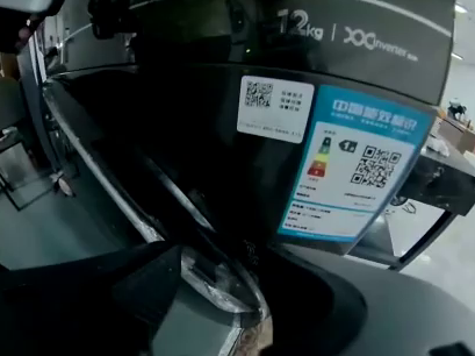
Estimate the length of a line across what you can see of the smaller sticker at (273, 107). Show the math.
Physical span ≈ 3.2 cm
Opposite edges: (268, 137), (279, 79)
Span in the image = √((279 - 268)² + (137 - 79)²) = 59 px
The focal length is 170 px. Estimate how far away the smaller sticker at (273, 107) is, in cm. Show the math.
Depth = focal length × physical span / span in the image = 170 × 3.2 / 59 = 9.2 cm
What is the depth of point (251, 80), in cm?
9.7
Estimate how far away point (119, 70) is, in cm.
10.8
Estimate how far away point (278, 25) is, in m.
0.070
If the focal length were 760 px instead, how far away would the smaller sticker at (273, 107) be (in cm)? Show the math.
Depth = focal length × physical span / span in the image = 760 × 3.2 / 59 = 41.2 cm
